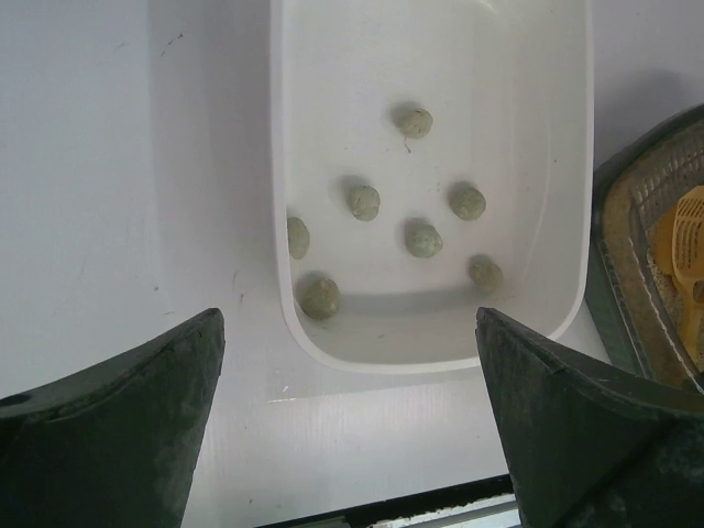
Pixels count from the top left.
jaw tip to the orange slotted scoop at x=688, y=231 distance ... 440 millimetres
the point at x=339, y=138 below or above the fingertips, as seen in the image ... above
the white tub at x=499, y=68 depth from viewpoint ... 424 millimetres
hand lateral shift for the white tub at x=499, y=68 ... right: 149 millimetres
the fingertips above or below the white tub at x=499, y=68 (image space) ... below
